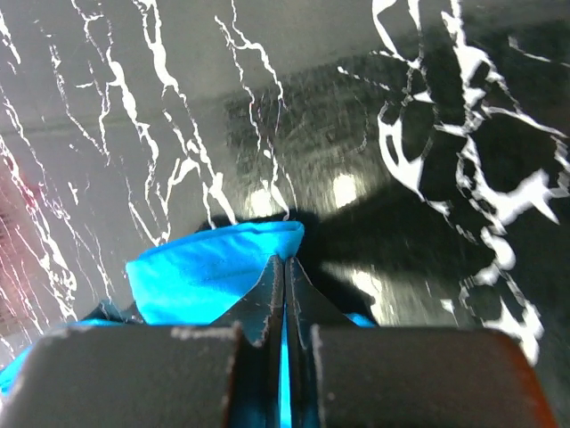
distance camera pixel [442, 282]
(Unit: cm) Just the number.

12.6

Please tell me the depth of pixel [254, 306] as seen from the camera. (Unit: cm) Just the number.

9.1

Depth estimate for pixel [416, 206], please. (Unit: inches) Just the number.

4.8

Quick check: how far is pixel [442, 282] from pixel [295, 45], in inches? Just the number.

3.9

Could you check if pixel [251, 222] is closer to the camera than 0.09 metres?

nope

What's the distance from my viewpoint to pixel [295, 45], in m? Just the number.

0.123

